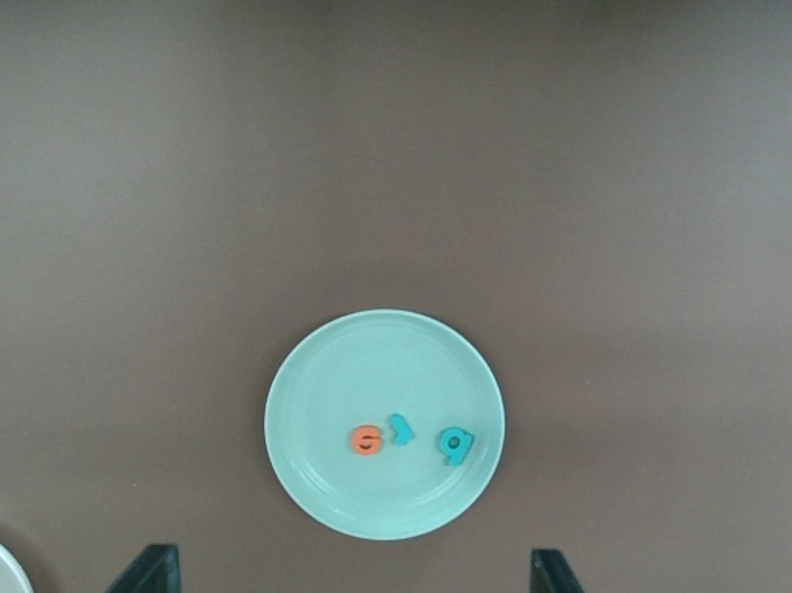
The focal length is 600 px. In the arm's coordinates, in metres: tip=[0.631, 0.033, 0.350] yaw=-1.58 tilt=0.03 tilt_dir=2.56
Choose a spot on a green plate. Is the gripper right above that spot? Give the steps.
Green plate: at (398, 373)
Spot straight below the gripper: (389, 357)
Offset right in the image ≈ 0.007 m
Offset up in the image ≈ -0.014 m
Image right, in the arm's axes = (cos(yaw), sin(yaw)) = (cos(-1.58), sin(-1.58)) = (-0.009, -1.000)
Image up, in the arm's axes = (-sin(yaw), cos(yaw)) = (1.000, -0.009)
Move = offset right × image right + offset up × image up = 0.007 × (-0.009, -1.000) + (-0.014) × (1.000, -0.009) = (-0.014, -0.007) m
New position = tip + move = (0.631, 0.033) + (-0.014, -0.007) = (0.617, 0.026) m
Distance to move = √((-0.014)² + (-0.007)²) = 0.016 m
Lined up (within 0.02 m)? 0.016 < 0.02, so yes
